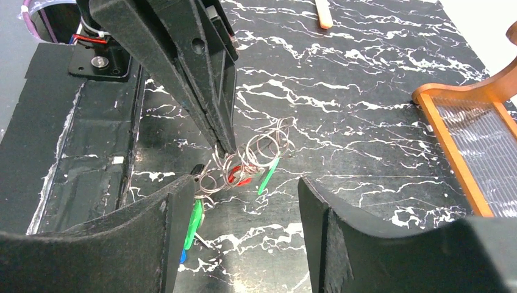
- Looking at the gripper, is the green tag @ column 268, row 176 off to its left or its right?
- right
- Would the gripper still be short of the green tag @ column 268, row 176 after advancing 4cm in the direction it points?
- yep
